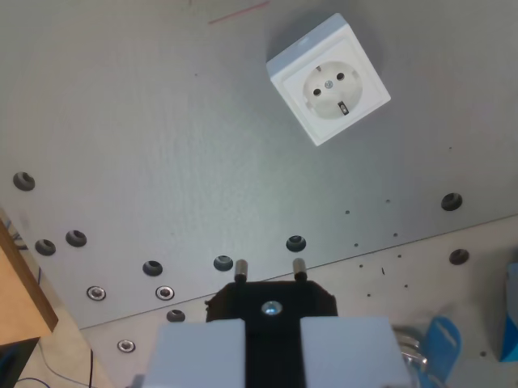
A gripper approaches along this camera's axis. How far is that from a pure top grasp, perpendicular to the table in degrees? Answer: 26 degrees
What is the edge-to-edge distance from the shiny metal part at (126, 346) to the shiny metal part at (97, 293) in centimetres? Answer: 5.3 cm
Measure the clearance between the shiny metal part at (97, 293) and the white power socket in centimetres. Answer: 24.6 cm
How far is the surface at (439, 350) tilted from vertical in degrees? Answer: 20 degrees
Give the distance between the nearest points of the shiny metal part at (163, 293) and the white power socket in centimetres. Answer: 20.4 cm
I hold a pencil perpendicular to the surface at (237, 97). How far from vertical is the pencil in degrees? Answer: 0 degrees
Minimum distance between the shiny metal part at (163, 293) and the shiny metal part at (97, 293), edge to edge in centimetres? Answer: 4.6 cm
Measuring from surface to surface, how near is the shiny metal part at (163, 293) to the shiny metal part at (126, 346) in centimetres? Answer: 6.2 cm
